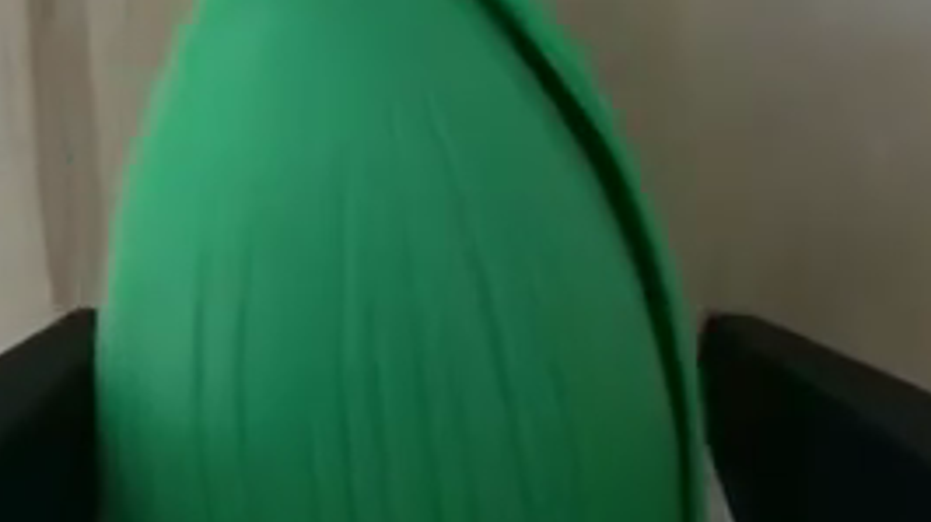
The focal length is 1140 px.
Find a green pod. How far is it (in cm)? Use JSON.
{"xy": [393, 355], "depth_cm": 8.1}
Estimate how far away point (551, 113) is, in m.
0.086
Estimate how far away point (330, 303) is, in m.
0.081
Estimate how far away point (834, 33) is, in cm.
10.1
